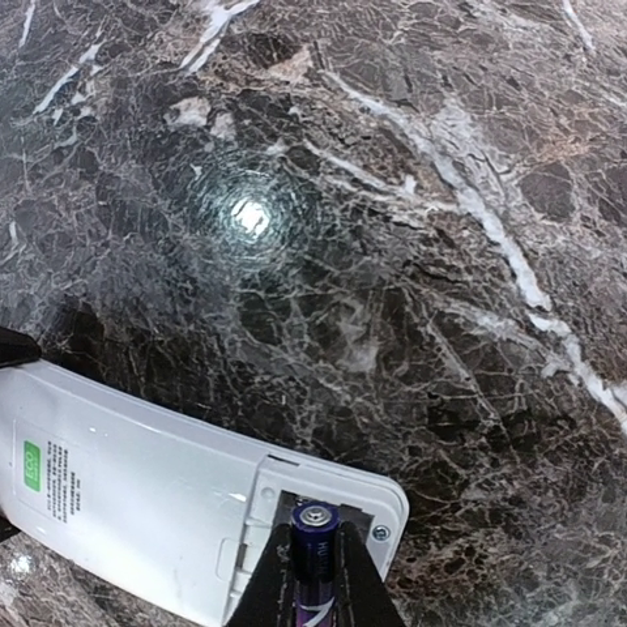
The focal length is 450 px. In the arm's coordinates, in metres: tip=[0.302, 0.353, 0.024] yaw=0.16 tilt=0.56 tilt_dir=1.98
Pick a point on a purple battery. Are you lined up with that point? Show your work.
Purple battery: pixel (315, 525)
Going straight down, the gripper lands at: (316, 541)
Error right in the image ~ 0.001 m
Error up in the image ~ 0.009 m
Image right, in the arm's axes = (cos(yaw), sin(yaw)) = (cos(0.16), sin(0.16)) = (0.987, 0.159)
Image up, in the arm's axes = (-sin(yaw), cos(yaw)) = (-0.159, 0.987)
Move = error right * image right + error up * image up = 0.001 * (0.987, 0.159) + 0.009 * (-0.159, 0.987) = (0.000, 0.009) m
New position = tip + move = (0.302, 0.353) + (0.000, 0.009) = (0.302, 0.362) m
Length of the move = sqrt(0.000**2 + 0.009**2) = 0.009 m
Lined up (within 0.02 m)? 0.009 < 0.02, so yes
